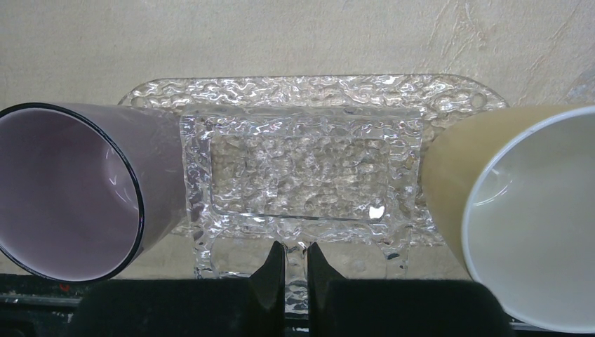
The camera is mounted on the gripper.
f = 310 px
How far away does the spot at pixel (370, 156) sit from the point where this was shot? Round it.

12 cm

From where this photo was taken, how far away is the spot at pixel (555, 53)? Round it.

18 cm

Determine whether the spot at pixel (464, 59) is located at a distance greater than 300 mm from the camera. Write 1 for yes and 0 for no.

0

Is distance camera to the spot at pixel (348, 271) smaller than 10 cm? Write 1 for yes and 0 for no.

0

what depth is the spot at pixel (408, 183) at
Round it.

12 cm

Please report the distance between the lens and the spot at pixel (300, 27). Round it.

20 cm

